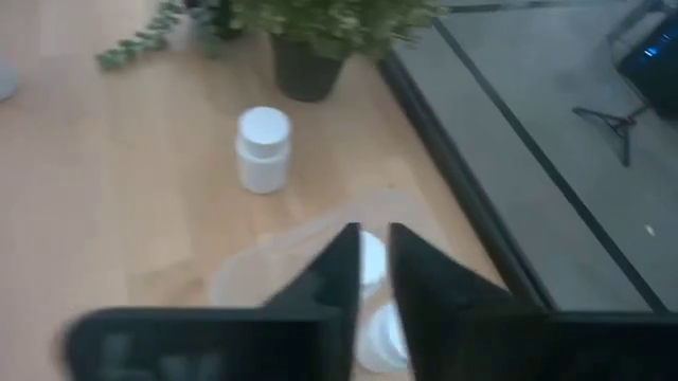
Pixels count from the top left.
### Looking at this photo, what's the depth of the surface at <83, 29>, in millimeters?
The surface at <83, 29> sits about 348 mm away.

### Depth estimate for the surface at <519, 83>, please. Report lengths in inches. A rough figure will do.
The camera is 76 in from the surface at <519, 83>.

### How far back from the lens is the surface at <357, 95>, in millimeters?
Roughly 385 mm.

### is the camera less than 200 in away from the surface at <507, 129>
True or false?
true

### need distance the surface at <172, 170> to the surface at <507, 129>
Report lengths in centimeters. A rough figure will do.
Looks like 177 cm.

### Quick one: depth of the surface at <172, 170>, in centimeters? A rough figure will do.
The depth is 29 cm.

